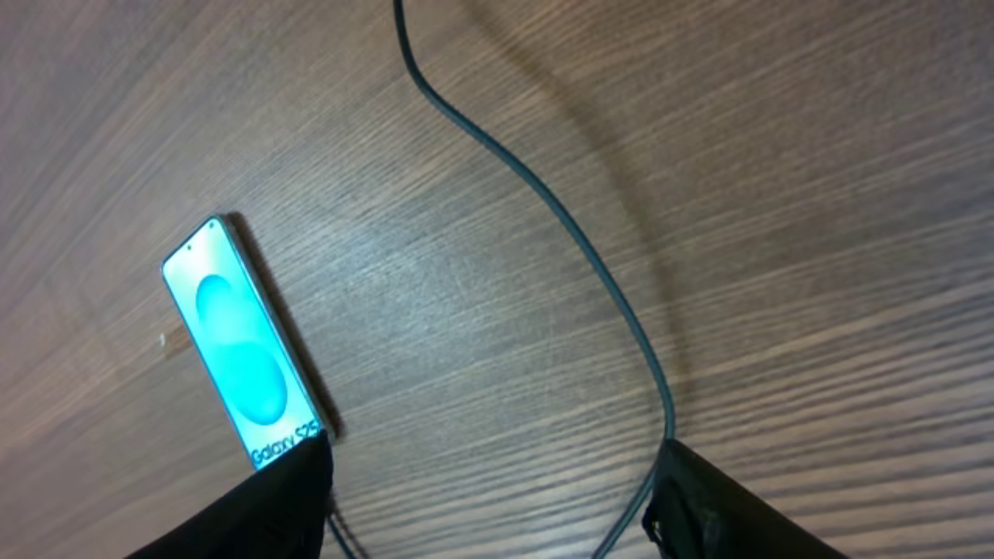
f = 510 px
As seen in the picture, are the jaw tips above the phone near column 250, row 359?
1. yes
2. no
2
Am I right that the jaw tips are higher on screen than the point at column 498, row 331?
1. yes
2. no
2
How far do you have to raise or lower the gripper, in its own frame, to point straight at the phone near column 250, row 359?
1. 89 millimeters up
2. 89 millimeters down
2
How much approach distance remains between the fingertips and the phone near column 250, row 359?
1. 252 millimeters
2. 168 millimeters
2
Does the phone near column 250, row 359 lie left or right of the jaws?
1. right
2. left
2
